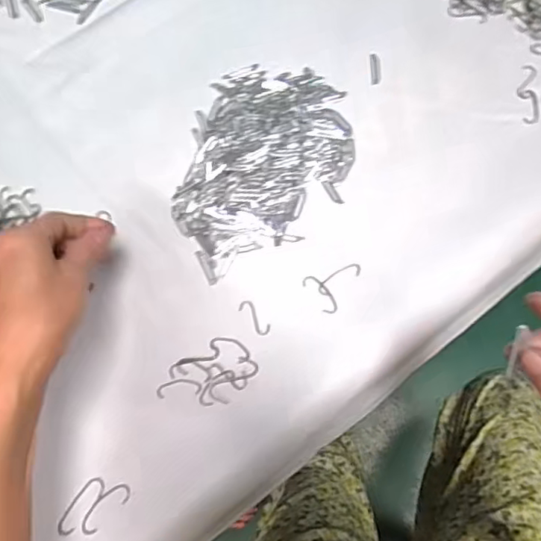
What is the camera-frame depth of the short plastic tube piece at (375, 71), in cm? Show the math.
Edge pixels: (374, 54), (376, 85)
Real size across the line of sight ≈ 2.8 cm
Apparent size = sqrt((376 - 374)^2 + (85 - 54)^2) = 31 px
Focal length ≈ 550 px
Distance from the camera = focal length * real size / apparent size = 550 * 2.8 / 31 = 49.7 cm
